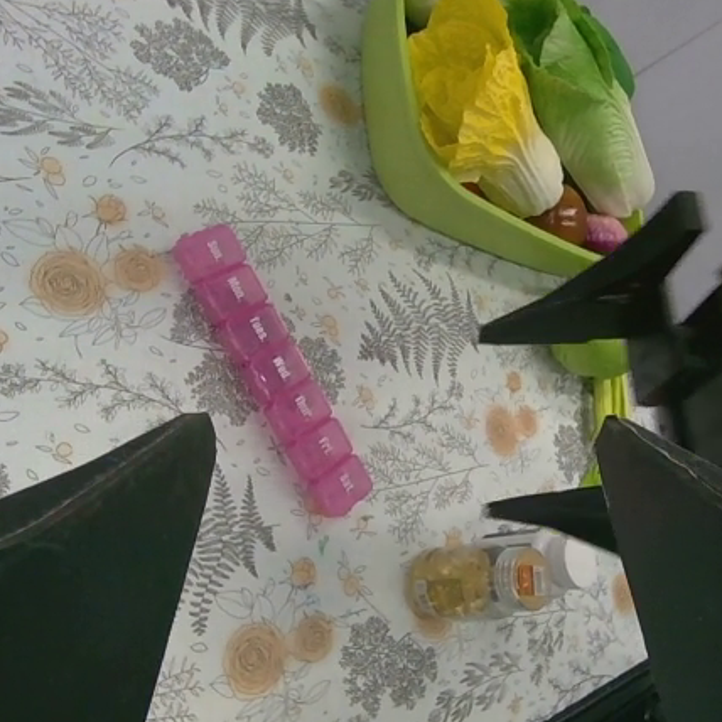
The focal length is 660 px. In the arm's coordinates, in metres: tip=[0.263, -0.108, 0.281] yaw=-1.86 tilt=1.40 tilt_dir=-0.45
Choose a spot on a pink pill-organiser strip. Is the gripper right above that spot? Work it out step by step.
Pink pill-organiser strip: at (262, 350)
Going straight down, the gripper lands at: (40, 556)
Offset right in the image ≈ 0.090 m
Offset up in the image ≈ 0.132 m
Image right, in the arm's axes = (cos(yaw), sin(yaw)) = (cos(-1.86), sin(-1.86)) = (-0.285, -0.958)
Image up, in the arm's axes = (-sin(yaw), cos(yaw)) = (0.958, -0.285)
Move = offset right · image right + offset up · image up = 0.090 · (-0.285, -0.958) + 0.132 · (0.958, -0.285) = (0.101, -0.124) m
New position = tip + move = (0.263, -0.108) + (0.101, -0.124) = (0.364, -0.232) m
Distance to move = √(0.101² + (-0.124)²) = 0.160 m
Lined up (within 0.02 m)? 0.160 ≥ 0.02, so no
